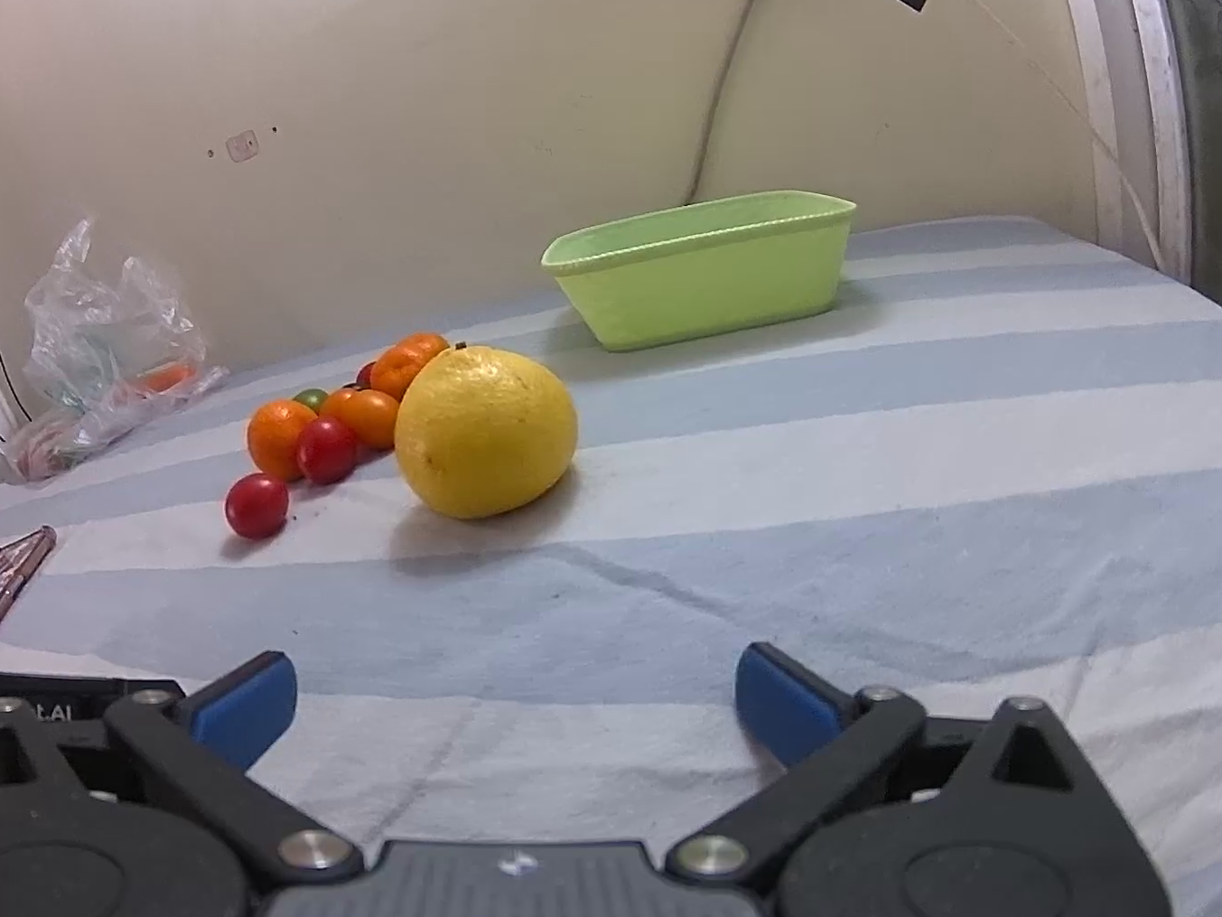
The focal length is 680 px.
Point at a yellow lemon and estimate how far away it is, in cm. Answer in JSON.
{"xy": [486, 433], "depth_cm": 21.2}
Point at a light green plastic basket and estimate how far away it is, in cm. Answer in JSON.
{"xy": [702, 269], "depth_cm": 29.8}
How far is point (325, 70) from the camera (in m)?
0.468
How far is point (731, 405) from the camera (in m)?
0.256
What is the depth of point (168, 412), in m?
0.582
